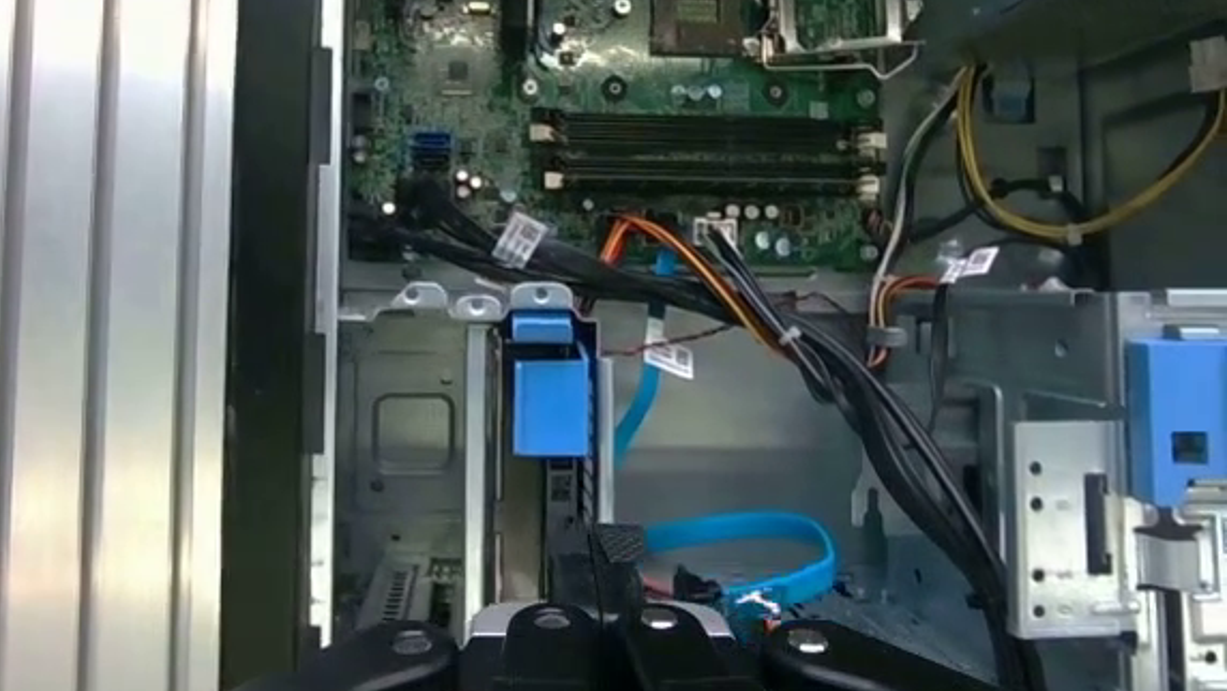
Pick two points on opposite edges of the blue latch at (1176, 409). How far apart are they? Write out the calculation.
Physical size ≈ 4.5 cm
Edges: (1176, 340), (1176, 503)
Size in pixels = 503 - 340 = 163 px
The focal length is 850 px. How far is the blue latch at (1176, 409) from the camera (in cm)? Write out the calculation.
Distance from the camera = focal length × physical size / size in pixels = 850 × 4.5 / 163 = 23.5 cm
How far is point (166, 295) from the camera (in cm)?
38.6
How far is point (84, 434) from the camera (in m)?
0.379
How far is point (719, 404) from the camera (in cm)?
40.0
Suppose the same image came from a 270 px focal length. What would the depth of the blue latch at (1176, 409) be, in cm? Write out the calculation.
Distance from the camera = focal length × physical size / size in pixels = 270 × 4.5 / 163 = 7.5 cm
